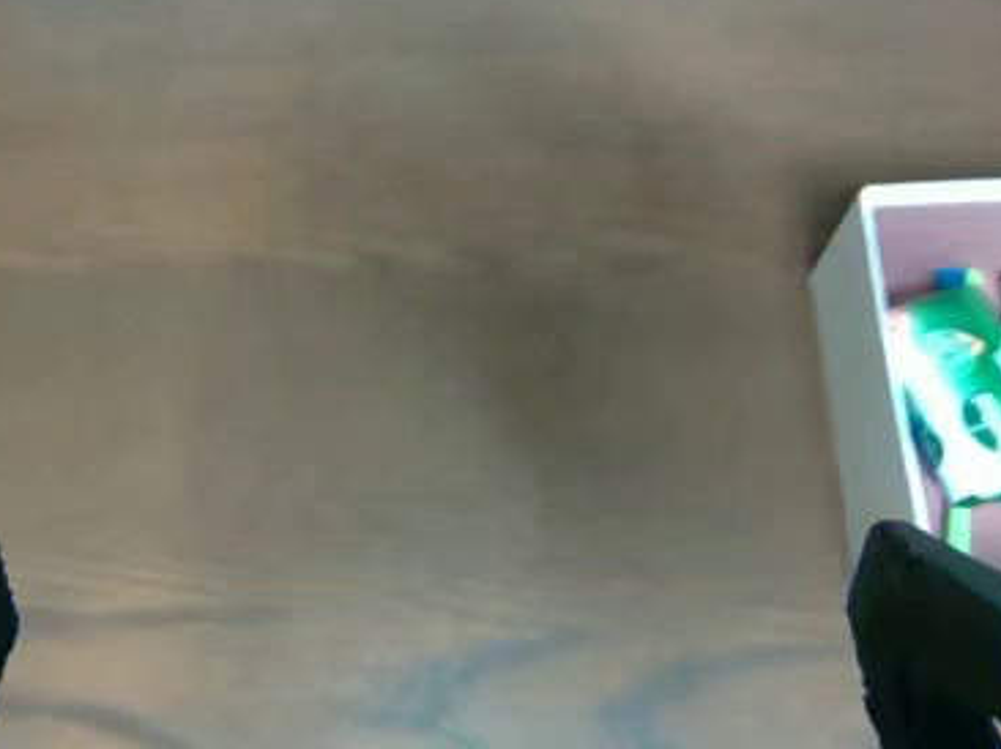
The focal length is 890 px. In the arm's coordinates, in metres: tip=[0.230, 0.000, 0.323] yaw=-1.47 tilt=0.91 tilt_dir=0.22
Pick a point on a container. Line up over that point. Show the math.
Container: pixel (849, 285)
Going straight down, the gripper lands at: (517, 658)
Error right in the picture ≈ 0.153 m
Error up in the picture ≈ 0.146 m
Picture right, in the arm's axes = (cos(yaw), sin(yaw)) = (cos(-1.47), sin(-1.47)) = (0.101, -0.995)
Picture up, in the arm's axes = (-sin(yaw), cos(yaw)) = (0.995, 0.101)
Move = error right * picture right + error up * picture up = 0.153 * (0.101, -0.995) + 0.146 * (0.995, 0.101) = (0.161, -0.137) m
Target = tip + move = (0.230, 0.000) + (0.161, -0.137) = (0.391, -0.137) m
Distance to move = sqrt(0.161^2 + (-0.137)^2) = 0.211 m
Lined up before the move (within 0.02 m)? 0.211 >= 0.02, so no
